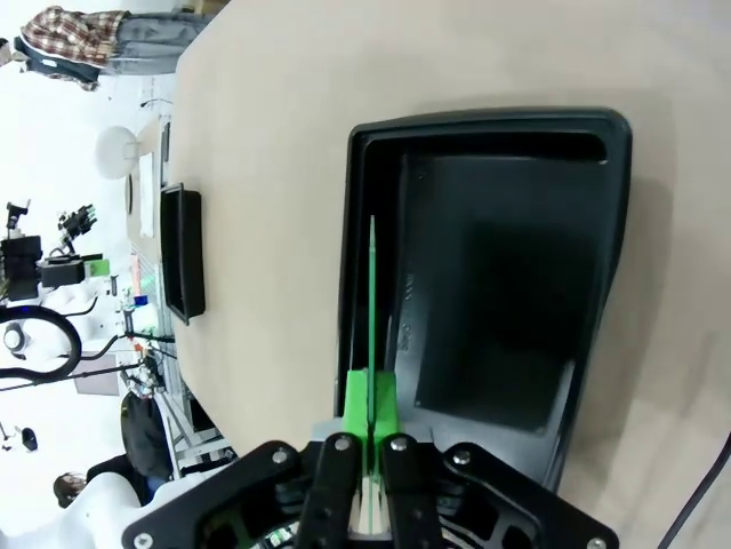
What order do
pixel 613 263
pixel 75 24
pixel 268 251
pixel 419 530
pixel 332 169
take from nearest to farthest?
pixel 419 530
pixel 613 263
pixel 332 169
pixel 268 251
pixel 75 24

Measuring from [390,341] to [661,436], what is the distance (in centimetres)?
15.4

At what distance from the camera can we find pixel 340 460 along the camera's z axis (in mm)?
95

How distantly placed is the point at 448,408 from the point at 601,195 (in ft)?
0.434

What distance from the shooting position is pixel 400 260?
8.82 inches

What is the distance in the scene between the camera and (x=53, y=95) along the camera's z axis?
6.850ft

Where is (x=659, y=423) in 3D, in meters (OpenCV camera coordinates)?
(0.114, 0.053, 0.123)

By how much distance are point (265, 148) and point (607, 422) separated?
331 mm

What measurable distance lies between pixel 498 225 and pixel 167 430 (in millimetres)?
1830

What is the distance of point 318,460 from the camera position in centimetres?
9.8

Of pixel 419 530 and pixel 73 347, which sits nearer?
pixel 419 530

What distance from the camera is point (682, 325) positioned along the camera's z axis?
0.115m

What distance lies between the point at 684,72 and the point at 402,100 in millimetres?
149

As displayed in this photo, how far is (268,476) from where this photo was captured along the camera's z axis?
0.090 metres

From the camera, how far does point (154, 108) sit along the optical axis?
8.729 feet

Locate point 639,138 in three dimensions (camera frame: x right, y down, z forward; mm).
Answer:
(101, -54, 120)

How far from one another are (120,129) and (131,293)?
990 millimetres

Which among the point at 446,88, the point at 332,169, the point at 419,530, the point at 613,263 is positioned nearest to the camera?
the point at 419,530

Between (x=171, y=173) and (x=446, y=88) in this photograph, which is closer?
(x=446, y=88)

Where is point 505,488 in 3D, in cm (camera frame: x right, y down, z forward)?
(3.4, 4.8, 8.5)

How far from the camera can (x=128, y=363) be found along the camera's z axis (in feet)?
7.151

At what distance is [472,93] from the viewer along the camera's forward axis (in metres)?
0.176

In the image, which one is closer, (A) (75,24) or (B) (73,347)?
(B) (73,347)
